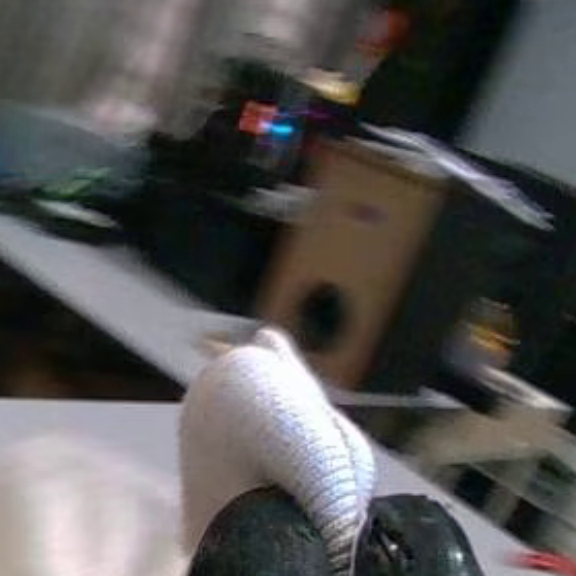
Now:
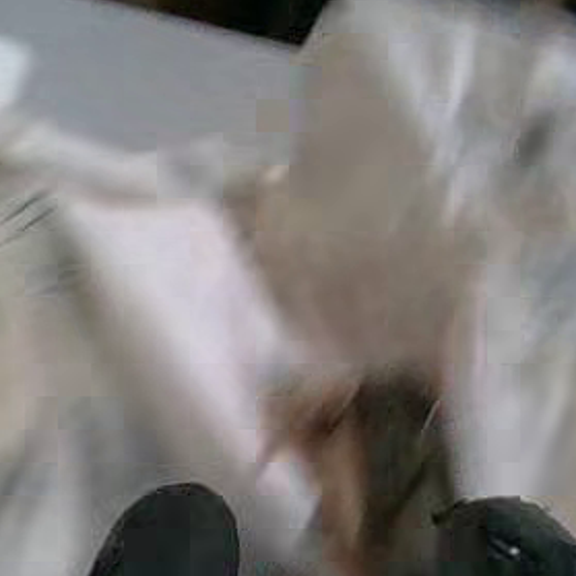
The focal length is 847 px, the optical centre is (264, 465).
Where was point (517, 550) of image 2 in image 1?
on the gripper
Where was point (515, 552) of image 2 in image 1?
on the gripper
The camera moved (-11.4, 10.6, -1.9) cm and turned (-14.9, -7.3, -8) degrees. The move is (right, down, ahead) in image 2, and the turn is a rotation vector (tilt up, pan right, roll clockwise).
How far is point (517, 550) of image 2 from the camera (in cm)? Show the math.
In image 1: it moves with the camera, so can't triangulate
Depth ≈ 8.1 cm
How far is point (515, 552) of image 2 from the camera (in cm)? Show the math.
In image 1: it moves with the camera, so can't triangulate
Depth ≈ 8.1 cm
